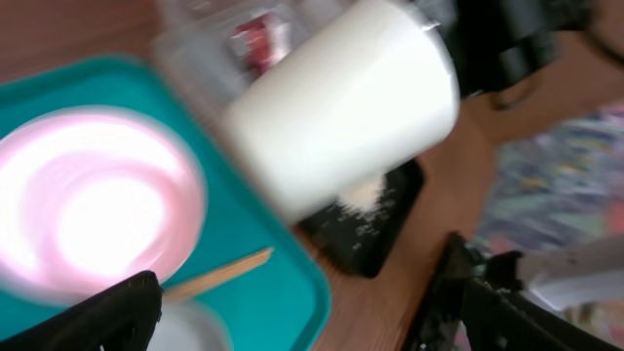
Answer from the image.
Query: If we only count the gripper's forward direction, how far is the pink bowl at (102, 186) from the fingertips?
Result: 0.209 m.
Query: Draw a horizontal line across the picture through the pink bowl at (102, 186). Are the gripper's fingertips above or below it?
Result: Below.
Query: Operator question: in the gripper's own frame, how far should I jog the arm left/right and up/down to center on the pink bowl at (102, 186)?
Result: Left by 0.212 m, then down by 0.077 m.
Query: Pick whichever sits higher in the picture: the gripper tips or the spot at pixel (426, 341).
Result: The gripper tips.
